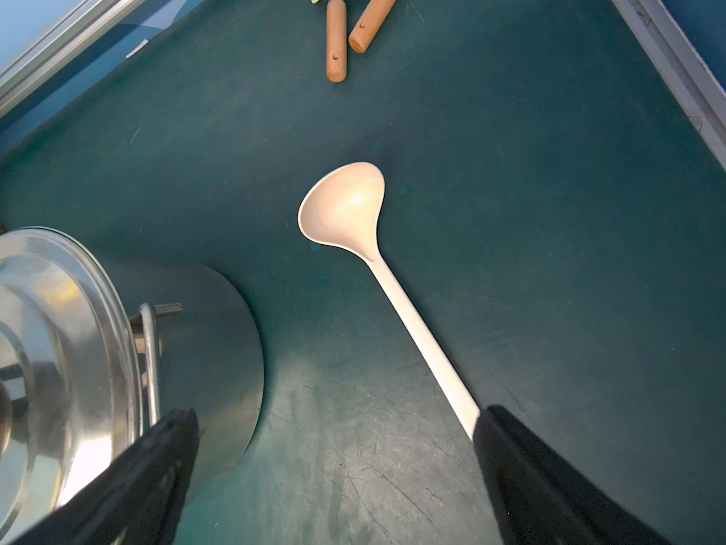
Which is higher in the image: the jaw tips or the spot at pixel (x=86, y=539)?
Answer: The jaw tips
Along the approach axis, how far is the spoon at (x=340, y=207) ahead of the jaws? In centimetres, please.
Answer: Approximately 23.4 cm
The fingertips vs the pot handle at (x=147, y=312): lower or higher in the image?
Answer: Lower
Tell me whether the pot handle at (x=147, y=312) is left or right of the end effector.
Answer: Left
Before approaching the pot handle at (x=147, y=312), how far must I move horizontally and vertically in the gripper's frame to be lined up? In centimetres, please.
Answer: Left by 12.7 cm; down by 3.4 cm
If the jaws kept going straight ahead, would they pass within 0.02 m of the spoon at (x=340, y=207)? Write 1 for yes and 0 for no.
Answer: 1
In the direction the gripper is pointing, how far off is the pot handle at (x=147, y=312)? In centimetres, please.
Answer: Approximately 10.6 cm
